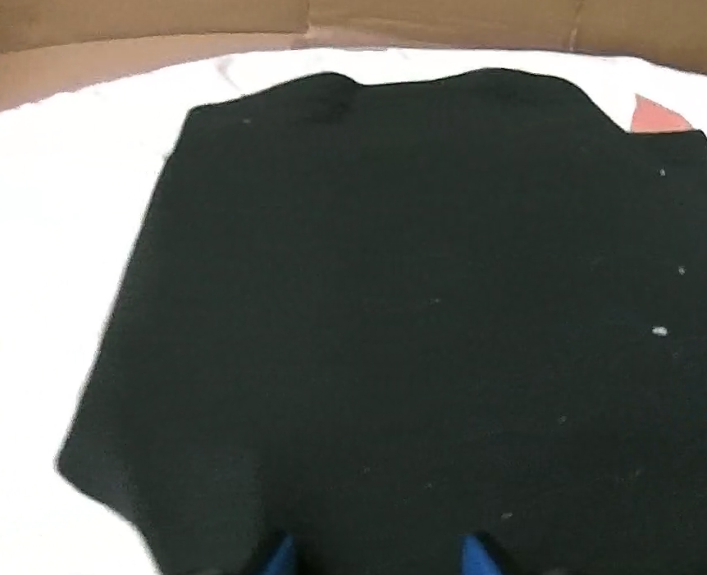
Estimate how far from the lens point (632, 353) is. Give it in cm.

That's 20.7 cm.

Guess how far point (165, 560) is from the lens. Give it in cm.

That's 15.5 cm.

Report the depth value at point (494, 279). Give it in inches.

Roughly 8.7 in.

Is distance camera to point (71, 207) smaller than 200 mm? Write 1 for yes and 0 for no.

0

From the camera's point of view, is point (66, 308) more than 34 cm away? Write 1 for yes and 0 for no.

0

